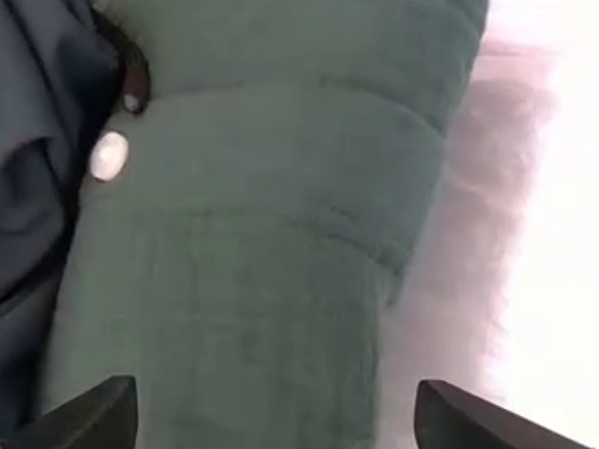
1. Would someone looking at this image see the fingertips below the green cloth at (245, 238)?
Yes.
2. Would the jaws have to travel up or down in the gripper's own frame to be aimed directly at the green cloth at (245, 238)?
Up.
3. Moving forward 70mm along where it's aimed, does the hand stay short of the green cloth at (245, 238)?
No.
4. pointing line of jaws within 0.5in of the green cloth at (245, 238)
No.
